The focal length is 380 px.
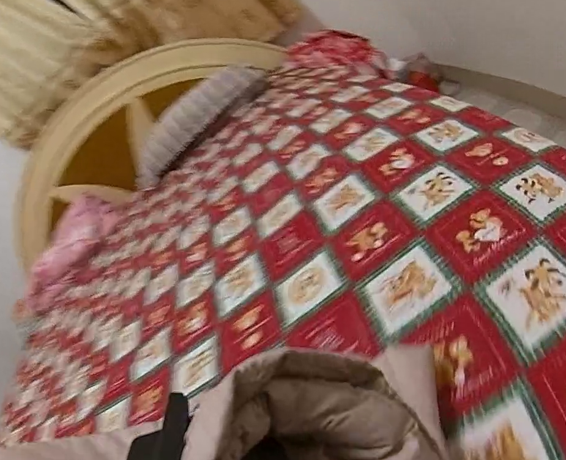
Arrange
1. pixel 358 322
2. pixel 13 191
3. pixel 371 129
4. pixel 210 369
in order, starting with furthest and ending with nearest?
pixel 13 191 > pixel 371 129 > pixel 210 369 > pixel 358 322

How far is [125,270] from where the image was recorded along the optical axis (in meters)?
0.91

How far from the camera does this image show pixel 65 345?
0.86 metres

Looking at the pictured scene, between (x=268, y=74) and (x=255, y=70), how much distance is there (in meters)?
0.25

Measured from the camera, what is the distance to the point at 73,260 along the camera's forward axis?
4.246 feet

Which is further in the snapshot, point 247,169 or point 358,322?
point 247,169

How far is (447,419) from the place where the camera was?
0.22 m

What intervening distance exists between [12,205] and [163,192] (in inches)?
41.24

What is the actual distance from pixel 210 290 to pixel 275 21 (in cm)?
141.5

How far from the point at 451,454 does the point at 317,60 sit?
143.1cm

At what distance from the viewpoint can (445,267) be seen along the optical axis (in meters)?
0.32

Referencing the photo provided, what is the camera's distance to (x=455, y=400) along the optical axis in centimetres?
22.3

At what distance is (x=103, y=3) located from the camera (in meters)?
1.30

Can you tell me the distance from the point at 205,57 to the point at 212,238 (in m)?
1.16

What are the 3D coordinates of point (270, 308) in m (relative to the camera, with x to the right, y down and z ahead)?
(-0.014, 0.092, 0.433)

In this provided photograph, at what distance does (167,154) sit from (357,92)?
802mm

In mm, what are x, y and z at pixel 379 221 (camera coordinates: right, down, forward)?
(110, -12, 421)

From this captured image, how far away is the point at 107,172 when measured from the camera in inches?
63.99

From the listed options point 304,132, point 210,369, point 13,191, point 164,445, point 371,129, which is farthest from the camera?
point 13,191

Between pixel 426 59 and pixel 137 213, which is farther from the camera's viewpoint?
pixel 426 59

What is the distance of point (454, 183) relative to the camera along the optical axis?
0.39m

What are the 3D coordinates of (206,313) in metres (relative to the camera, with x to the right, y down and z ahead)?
(-0.108, 0.118, 0.513)

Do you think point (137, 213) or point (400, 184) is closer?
point (400, 184)
